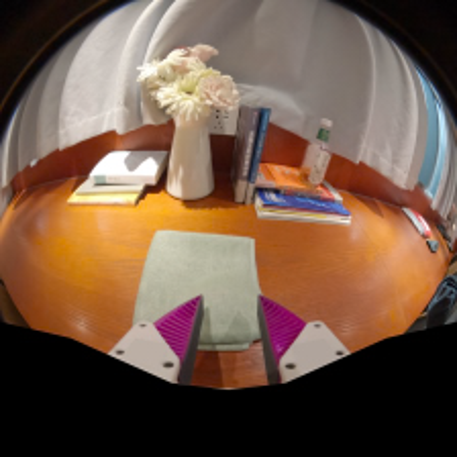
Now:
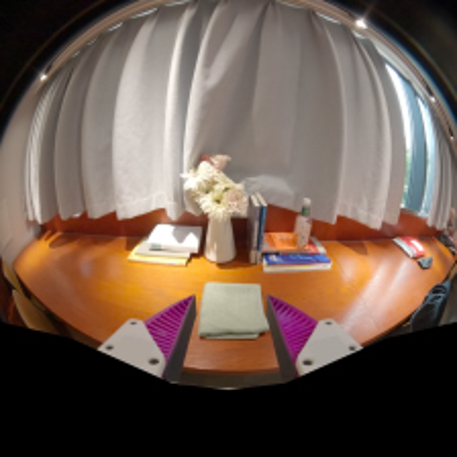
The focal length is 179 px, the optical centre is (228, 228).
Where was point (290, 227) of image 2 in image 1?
[296, 160]
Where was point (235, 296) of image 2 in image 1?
[209, 258]
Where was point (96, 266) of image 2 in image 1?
[39, 217]
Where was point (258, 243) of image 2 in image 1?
[250, 170]
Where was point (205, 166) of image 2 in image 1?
[175, 52]
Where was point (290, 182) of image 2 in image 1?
[299, 100]
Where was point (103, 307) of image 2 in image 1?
[32, 274]
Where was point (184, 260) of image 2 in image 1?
[134, 196]
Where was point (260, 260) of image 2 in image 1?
[251, 198]
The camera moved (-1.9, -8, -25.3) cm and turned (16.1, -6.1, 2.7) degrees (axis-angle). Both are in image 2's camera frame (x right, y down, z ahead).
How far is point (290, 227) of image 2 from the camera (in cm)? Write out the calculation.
Match in image 1: (296, 160)
Lens distortion: too large to triangulate
Estimated depth ~ 82.0 cm
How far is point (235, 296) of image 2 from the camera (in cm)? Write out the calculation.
Match in image 1: (209, 258)
Lens distortion: too large to triangulate
Estimated depth ~ 52.8 cm
